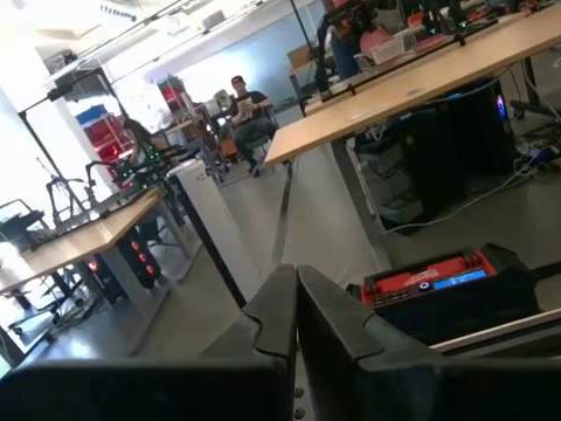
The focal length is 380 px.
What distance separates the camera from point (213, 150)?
486.0 centimetres

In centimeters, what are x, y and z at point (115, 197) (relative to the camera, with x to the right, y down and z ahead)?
(-125.3, -10.1, 279.6)

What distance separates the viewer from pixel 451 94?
82.50 inches

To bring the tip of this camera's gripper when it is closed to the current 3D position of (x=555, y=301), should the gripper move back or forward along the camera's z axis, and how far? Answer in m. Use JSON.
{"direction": "forward", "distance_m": 1.245}

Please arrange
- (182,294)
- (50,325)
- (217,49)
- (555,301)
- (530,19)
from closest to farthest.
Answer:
(555,301), (530,19), (182,294), (50,325), (217,49)

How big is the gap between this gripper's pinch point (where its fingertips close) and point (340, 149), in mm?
1798

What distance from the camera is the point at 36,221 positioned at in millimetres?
2969

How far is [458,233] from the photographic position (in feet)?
6.373

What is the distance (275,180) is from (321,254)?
6.697ft

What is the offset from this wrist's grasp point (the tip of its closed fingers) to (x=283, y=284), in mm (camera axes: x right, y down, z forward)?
(-4, -3, -20)

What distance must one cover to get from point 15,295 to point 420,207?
3.622 metres

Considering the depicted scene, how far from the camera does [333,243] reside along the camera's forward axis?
2.341m

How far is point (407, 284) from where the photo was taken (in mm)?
1118

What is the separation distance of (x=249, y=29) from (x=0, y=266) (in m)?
3.569

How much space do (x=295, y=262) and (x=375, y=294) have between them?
122.6 centimetres

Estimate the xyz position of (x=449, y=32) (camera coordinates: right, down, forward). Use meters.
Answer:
(1.003, -1.062, 2.300)

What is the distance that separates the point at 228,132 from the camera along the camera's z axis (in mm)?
4848

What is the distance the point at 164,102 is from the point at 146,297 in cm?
288.8

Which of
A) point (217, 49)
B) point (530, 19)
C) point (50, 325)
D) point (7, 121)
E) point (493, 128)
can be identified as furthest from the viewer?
point (217, 49)

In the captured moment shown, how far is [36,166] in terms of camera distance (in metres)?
3.724

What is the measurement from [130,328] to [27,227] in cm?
129.3

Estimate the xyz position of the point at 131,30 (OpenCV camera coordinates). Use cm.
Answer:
(-178.0, -213.7, 441.2)

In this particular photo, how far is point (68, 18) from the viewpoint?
4.264 metres

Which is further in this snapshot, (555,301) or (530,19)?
(530,19)

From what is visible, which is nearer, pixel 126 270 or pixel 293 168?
pixel 126 270

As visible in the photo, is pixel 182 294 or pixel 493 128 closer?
pixel 493 128

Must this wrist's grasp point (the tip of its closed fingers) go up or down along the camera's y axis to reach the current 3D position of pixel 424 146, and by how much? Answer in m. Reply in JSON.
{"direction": "up", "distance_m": 0.359}
